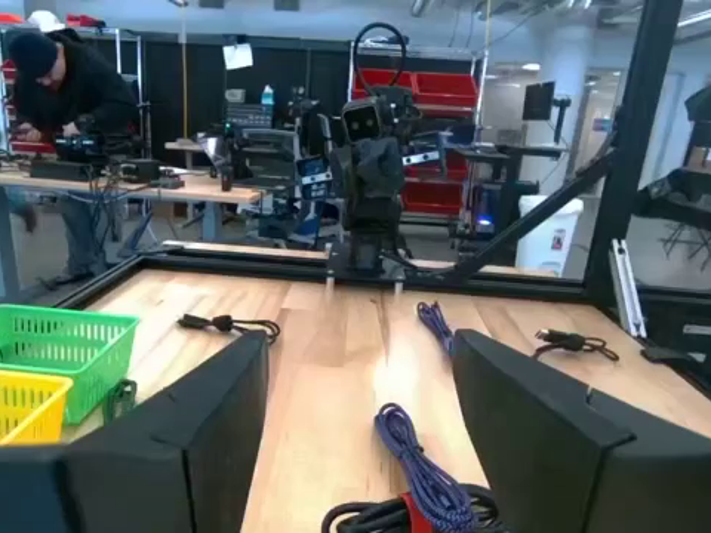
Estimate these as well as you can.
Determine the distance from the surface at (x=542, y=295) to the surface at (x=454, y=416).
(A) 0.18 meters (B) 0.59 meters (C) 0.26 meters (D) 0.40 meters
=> D
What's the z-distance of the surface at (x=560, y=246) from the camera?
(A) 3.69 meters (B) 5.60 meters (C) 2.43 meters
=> A
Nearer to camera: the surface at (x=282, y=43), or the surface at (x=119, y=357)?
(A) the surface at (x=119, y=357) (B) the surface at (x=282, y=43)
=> A
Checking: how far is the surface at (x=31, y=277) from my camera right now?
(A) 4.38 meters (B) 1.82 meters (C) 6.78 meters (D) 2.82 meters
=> D
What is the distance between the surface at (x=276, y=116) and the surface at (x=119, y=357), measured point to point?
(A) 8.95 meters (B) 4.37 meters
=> B
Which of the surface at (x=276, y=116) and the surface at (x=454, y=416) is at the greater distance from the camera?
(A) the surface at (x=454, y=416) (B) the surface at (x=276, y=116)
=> B
